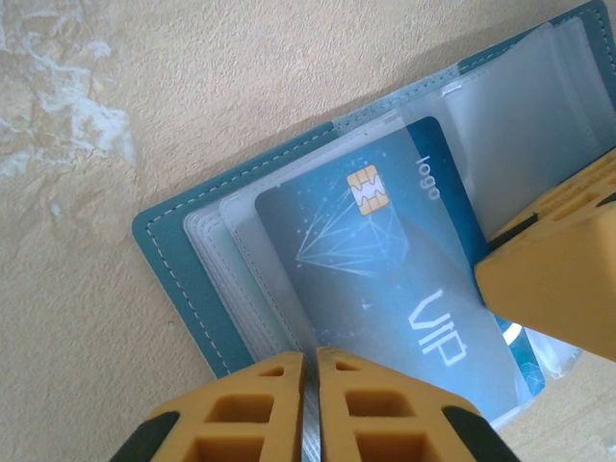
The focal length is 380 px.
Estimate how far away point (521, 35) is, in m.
0.12
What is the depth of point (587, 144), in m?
0.12
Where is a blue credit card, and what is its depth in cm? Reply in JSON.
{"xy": [375, 235], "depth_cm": 9.6}
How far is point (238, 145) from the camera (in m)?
0.10
